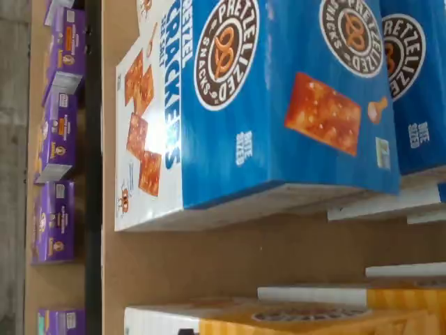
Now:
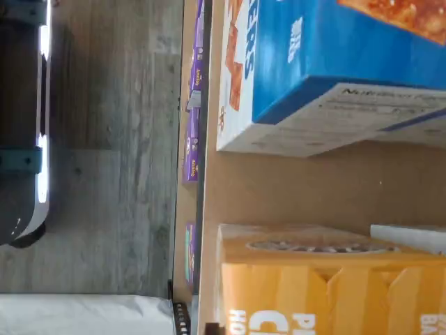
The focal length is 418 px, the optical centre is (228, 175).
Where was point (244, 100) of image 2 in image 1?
[168, 187]
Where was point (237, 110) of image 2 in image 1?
[154, 195]
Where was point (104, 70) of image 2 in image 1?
out of view
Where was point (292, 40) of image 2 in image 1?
[239, 147]
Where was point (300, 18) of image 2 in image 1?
[249, 132]
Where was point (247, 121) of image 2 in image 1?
[175, 206]
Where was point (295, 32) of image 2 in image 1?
[243, 142]
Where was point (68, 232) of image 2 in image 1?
out of view
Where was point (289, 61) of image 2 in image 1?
[238, 164]
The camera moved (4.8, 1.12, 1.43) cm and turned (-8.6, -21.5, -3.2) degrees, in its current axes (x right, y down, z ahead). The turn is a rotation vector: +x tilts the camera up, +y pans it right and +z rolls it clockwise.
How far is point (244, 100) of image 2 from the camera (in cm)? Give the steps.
Same point in image 1: (168, 187)
Lens distortion: small
Without the rotation = (168, 187) rotated by (8.6, 21.5, 3.2) degrees = (329, 124)
Disparity in x = 329 - 244 = 85 px
Pixels from centre = 329 - 228 = 101 px
Depth = (focal length * move right - pixels from centre * move ahead) / disparity = (418 * 4.8 - 101 * 1.43) / 85 = (2006.4 - 144.43) / 85 = 1861.97 / 85 = 21.9 cm
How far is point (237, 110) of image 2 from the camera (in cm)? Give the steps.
Same point in image 1: (154, 195)
Lens distortion: small
Without the rotation = (154, 195) rotated by (8.6, 21.5, 3.2) degrees = (314, 132)
Disparity in x = 314 - 237 = 77 px
Pixels from centre = 314 - 228 = 86 px
Depth = (focal length * move right - pixels from centre * move ahead) / disparity = (418 * 4.8 - 86 * 1.43) / 77 = (2006.4 - 122.98) / 77 = 1883.42 / 77 = 24.5 cm
